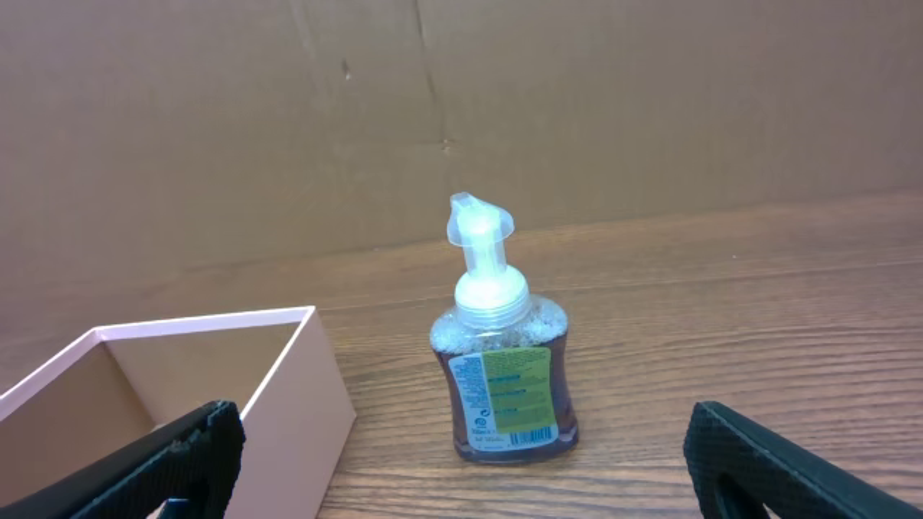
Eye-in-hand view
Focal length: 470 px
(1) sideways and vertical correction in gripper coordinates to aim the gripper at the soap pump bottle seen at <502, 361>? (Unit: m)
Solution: Right: 0.025 meters, down: 0.092 meters
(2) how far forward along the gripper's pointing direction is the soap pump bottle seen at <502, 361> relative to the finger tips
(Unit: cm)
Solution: ~14.5 centimeters
